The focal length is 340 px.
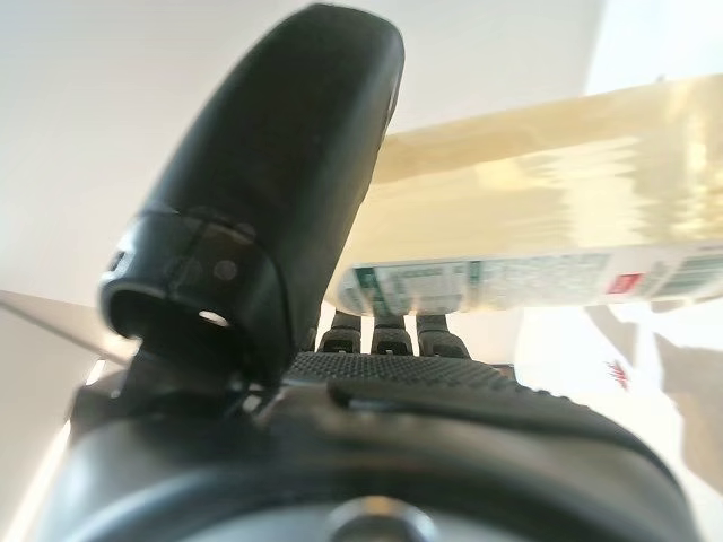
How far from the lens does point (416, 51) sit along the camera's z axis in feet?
0.62

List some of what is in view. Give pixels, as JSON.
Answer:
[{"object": "bottle", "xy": [543, 216]}]
